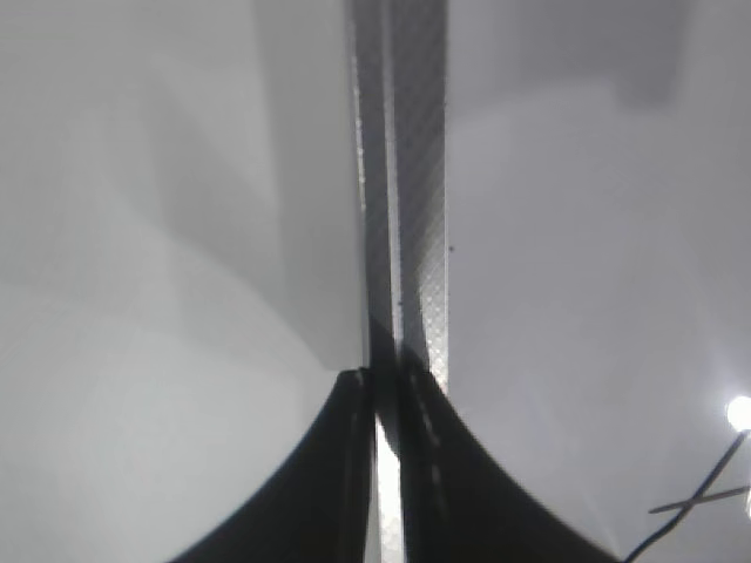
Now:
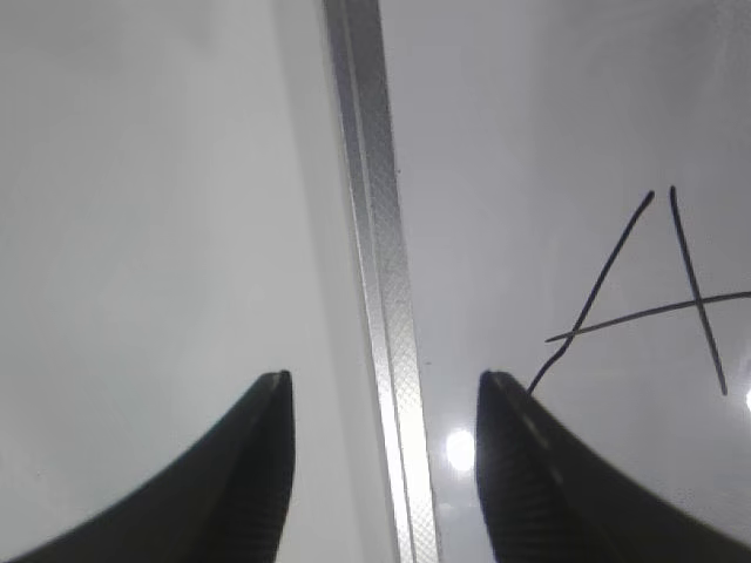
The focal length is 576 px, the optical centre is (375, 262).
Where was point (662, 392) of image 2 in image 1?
out of view
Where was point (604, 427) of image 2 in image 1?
out of view
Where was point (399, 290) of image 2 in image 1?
hidden
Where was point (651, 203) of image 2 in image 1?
out of view
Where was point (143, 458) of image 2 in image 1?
out of view
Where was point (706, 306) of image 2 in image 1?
out of view
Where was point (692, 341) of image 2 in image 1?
out of view
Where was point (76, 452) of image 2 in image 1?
out of view
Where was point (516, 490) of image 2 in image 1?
on the gripper
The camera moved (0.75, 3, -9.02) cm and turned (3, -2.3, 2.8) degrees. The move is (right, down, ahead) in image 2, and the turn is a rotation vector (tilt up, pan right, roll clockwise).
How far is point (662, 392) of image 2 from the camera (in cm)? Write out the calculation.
Match in image 1: out of view, so can't triangulate
Depth ≈ 25.0 cm
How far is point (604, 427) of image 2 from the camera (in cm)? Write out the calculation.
Match in image 1: out of view, so can't triangulate
Depth ≈ 25.5 cm
